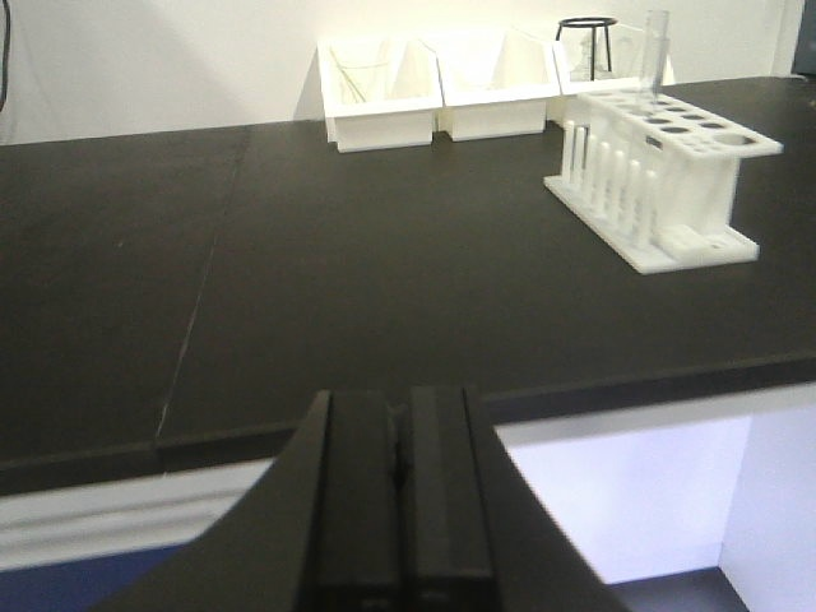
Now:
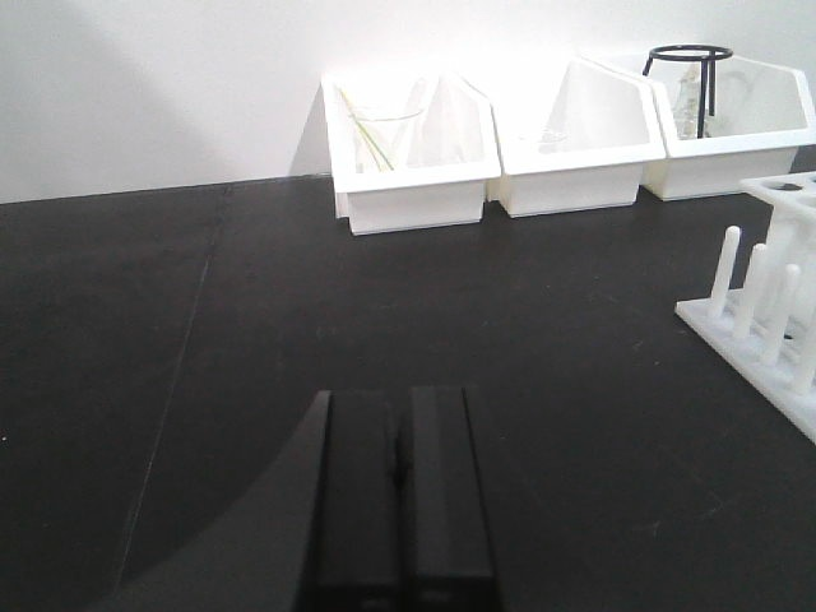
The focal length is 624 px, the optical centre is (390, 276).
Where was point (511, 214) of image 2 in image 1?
[454, 139]
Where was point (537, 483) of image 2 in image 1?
[435, 253]
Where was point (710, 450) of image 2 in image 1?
[538, 239]
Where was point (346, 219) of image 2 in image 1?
[334, 143]
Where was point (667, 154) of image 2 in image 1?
[561, 92]
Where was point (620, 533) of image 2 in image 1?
[474, 268]
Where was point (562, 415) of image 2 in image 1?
[458, 229]
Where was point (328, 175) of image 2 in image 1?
[321, 118]
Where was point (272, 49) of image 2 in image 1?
[280, 20]
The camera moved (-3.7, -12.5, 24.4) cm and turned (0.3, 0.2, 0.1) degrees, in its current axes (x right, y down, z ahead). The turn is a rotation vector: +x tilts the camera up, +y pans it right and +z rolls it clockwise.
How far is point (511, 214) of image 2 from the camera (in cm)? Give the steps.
Match in image 1: (454, 139)
Lens distortion: small
Without the rotation = (454, 139) rotated by (-0.3, -0.2, -0.1) degrees = (451, 142)
Parallax in y = 142 - 214 = -72 px
Pixels from centre = 142 - 276 = -134 px
Depth = (focal length * move down - pixels from centre * move ahead) / parallax = (624 * (-12.5) - (-134) * 24.4) / (-72) = (-7800 - (-3269.6)) / (-72) = -4530.4 / (-72) = 62.9 cm
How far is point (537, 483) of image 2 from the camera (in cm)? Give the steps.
Match in image 1: (435, 253)
Lens distortion: small
Without the rotation = (435, 253) rotated by (-0.3, -0.2, -0.1) degrees = (433, 256)
Parallax in y = 256 - 483 = -227 px
Pixels from centre = 256 - 276 = -20 px
Depth = (focal length * move down - pixels from centre * move ahead) / parallax = (624 * (-12.5) - (-20) * 24.4) / (-227) = (-7800 - (-488)) / (-227) = -7312 / (-227) = 32.2 cm
